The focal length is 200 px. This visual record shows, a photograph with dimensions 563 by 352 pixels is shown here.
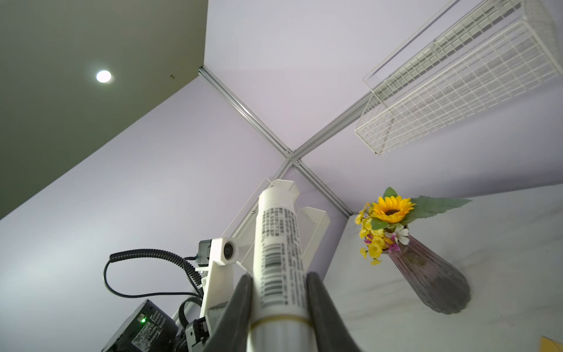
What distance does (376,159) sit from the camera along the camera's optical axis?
2.264ft

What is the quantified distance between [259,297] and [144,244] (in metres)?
0.745

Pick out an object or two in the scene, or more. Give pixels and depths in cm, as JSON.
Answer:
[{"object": "dark-printed label", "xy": [278, 243], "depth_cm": 8.9}]

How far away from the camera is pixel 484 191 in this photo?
54.8 cm

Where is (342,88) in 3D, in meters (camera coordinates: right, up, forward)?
(0.188, 0.226, 0.575)

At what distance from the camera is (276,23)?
550 millimetres

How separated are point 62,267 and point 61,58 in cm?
172.5

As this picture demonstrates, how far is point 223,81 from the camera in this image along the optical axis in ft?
2.851

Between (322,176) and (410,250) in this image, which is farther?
(322,176)

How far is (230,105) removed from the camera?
35.63 inches

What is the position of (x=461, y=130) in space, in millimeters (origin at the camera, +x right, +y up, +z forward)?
(451, 95, 485)

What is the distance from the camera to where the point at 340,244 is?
2.907 feet

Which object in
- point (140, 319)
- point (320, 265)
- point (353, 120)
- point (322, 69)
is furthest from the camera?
point (320, 265)

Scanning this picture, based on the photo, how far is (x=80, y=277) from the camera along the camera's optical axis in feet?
1.878

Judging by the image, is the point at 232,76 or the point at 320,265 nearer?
the point at 232,76

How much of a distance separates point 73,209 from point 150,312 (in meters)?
0.602

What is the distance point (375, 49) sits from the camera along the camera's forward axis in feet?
1.507

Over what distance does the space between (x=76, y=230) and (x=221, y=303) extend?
25.55 inches
